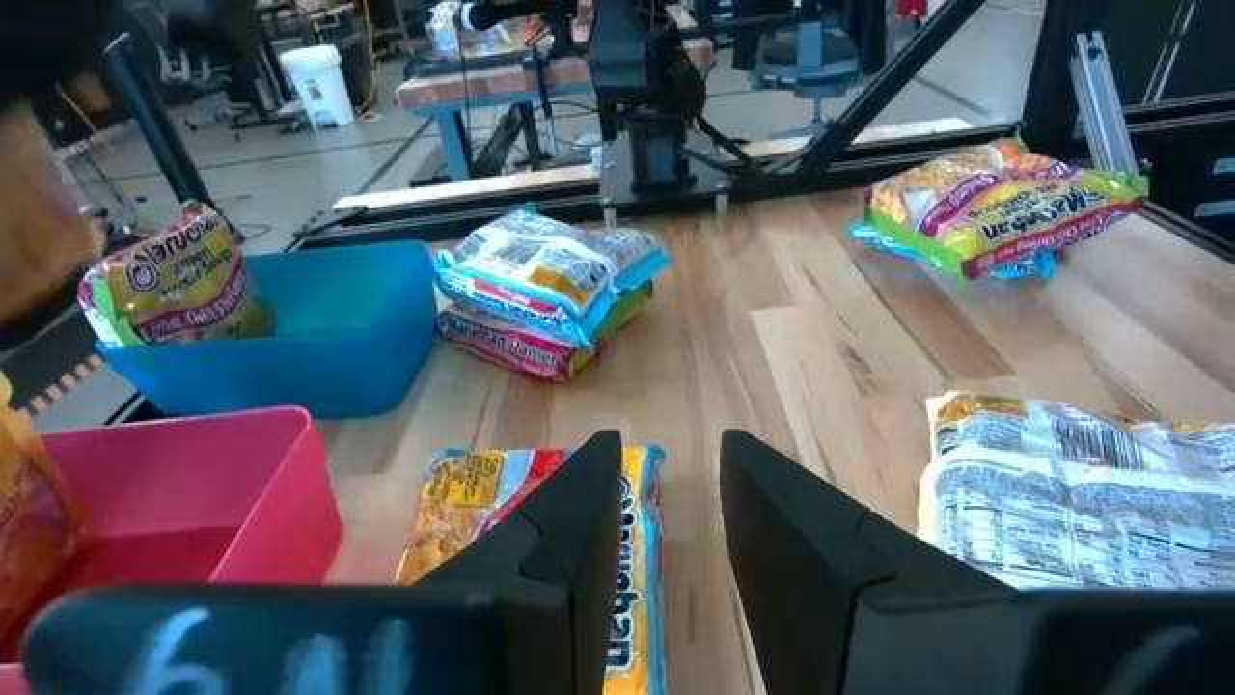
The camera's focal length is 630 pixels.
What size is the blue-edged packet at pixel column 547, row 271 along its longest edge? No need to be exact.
13cm.

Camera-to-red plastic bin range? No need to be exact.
32cm.

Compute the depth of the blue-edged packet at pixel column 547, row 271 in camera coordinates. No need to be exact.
39cm.

